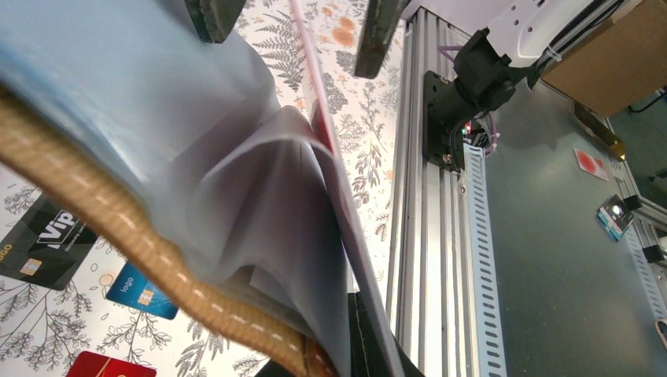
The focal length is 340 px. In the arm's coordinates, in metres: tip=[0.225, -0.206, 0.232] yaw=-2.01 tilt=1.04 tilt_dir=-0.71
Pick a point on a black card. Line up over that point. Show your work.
Black card: pixel (49, 239)
Spot straight below the gripper: (226, 363)
Error right in the image: about -0.147 m
Error up in the image: about 0.081 m
Image right, in the arm's axes = (cos(yaw), sin(yaw)) = (cos(-2.01), sin(-2.01)) = (-0.425, -0.905)
Image up, in the arm's axes = (-sin(yaw), cos(yaw)) = (0.905, -0.425)
Move = error right * image right + error up * image up = -0.147 * (-0.425, -0.905) + 0.081 * (0.905, -0.425) = (0.136, 0.099) m
Goal = tip + move = (0.225, -0.206) + (0.136, 0.099) = (0.361, -0.107) m
Distance to move = sqrt(0.136^2 + 0.099^2) = 0.168 m
Lined up to begin with (within 0.02 m)? 0.168 >= 0.02, so no
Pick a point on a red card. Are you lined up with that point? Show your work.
Red card: pixel (93, 361)
Spot straight below the gripper: (226, 363)
Error right in the image: about -0.092 m
Error up in the image: about -0.002 m
Image right, in the arm's axes = (cos(yaw), sin(yaw)) = (cos(-2.01), sin(-2.01)) = (-0.425, -0.905)
Image up, in the arm's axes = (-sin(yaw), cos(yaw)) = (0.905, -0.425)
Move = error right * image right + error up * image up = -0.092 * (-0.425, -0.905) + (-0.002) * (0.905, -0.425) = (0.037, 0.084) m
Goal = tip + move = (0.225, -0.206) + (0.037, 0.084) = (0.262, -0.122) m
Distance to move = sqrt(0.037^2 + 0.084^2) = 0.092 m
Lined up (within 0.02 m)? 0.092 >= 0.02, so no
